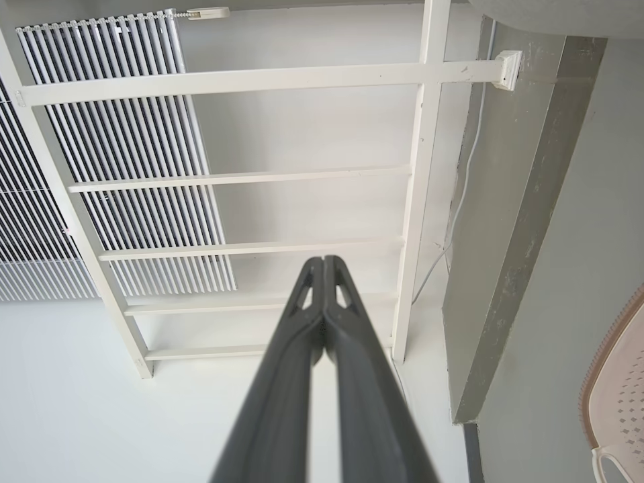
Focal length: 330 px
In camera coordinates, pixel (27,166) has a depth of 90.1 cm.
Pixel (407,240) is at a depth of 84.6 cm.
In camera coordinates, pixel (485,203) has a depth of 80.1 cm.
